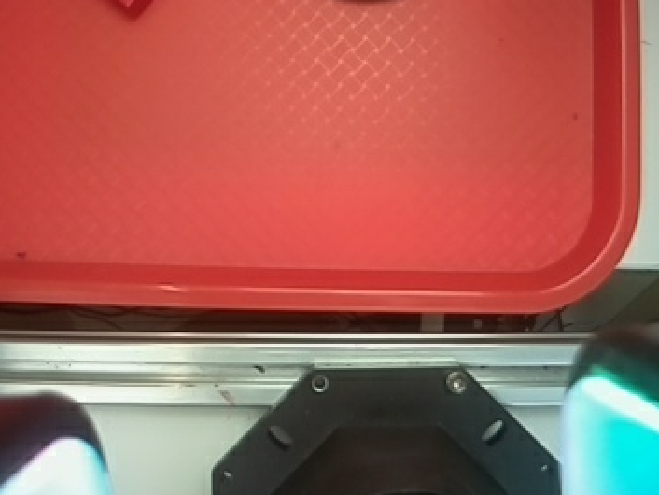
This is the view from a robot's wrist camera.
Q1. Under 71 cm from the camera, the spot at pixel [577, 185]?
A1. yep

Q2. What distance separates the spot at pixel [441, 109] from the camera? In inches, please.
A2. 11.9 in

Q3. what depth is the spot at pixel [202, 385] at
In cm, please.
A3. 30.1 cm

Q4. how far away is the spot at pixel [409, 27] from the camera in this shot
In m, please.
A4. 0.299 m

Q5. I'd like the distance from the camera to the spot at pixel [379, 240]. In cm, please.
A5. 30.5 cm

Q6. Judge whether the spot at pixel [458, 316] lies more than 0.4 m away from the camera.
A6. nope

